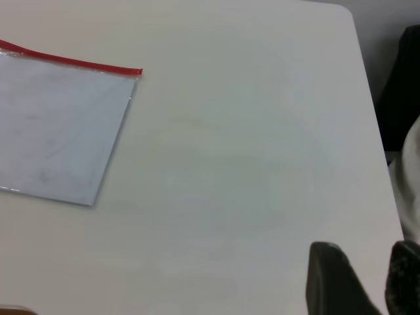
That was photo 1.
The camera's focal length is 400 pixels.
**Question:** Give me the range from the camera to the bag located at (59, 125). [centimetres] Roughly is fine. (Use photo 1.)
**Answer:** 55

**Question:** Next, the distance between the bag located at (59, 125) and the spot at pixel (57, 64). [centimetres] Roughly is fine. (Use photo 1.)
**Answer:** 12

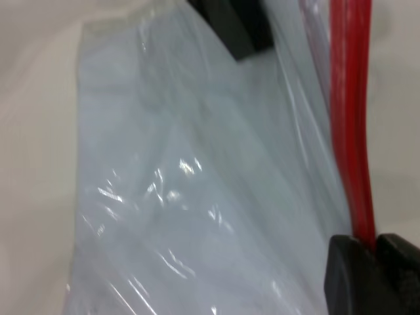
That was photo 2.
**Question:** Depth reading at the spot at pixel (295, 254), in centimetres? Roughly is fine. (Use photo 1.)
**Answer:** 49

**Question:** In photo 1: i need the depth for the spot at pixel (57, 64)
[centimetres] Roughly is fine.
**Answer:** 61

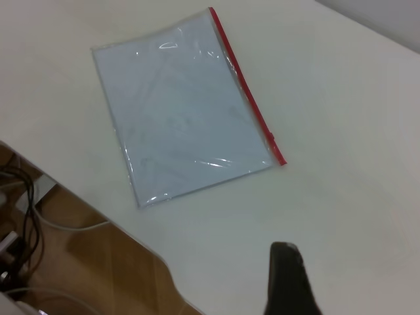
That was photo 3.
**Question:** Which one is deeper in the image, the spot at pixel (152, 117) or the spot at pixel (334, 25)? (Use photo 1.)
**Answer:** spot at pixel (334, 25)

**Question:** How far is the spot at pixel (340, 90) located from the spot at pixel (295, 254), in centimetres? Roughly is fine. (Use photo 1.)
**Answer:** 29

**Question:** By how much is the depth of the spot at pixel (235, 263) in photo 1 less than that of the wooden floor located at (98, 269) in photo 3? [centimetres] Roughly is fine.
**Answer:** 88

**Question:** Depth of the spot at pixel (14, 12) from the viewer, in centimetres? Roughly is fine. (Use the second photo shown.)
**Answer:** 34

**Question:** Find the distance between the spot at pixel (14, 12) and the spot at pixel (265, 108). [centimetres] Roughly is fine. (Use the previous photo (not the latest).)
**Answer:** 24

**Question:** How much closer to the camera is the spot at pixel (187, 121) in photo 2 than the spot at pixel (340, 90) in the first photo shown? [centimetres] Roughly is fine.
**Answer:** 37

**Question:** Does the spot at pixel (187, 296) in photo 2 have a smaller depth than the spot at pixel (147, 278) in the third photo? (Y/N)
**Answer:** Y

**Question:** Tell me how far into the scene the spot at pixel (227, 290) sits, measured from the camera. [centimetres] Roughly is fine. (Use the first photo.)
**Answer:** 46

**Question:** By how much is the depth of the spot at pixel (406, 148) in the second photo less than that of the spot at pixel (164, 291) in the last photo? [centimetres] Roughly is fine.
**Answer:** 110

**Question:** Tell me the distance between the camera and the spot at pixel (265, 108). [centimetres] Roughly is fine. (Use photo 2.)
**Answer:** 25

